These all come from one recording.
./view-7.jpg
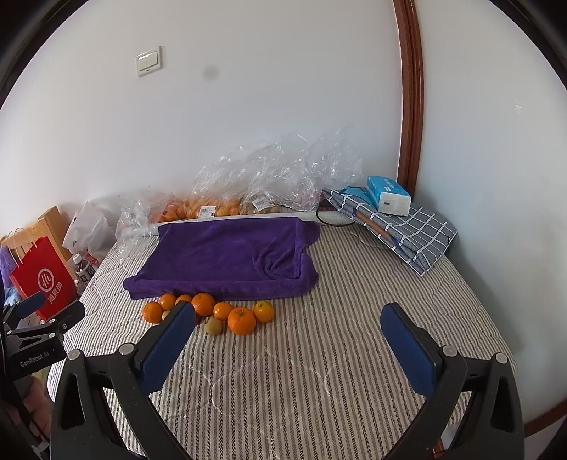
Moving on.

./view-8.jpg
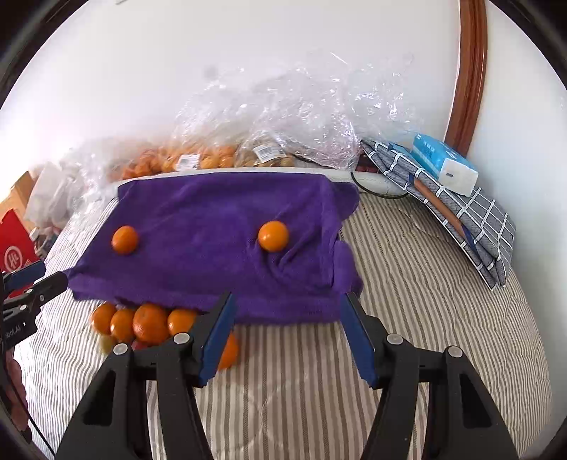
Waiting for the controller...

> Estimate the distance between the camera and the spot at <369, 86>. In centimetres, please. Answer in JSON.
{"result_cm": 35.1}
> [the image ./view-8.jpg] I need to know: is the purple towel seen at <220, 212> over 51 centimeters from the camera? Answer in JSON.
{"result": false}
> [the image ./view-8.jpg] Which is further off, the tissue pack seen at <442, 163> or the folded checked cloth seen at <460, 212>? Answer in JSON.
{"result": "tissue pack"}
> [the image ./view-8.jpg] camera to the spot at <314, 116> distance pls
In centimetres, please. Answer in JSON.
{"result_cm": 33.5}
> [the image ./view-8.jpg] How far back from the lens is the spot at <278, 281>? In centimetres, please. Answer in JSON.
{"result_cm": 22.1}
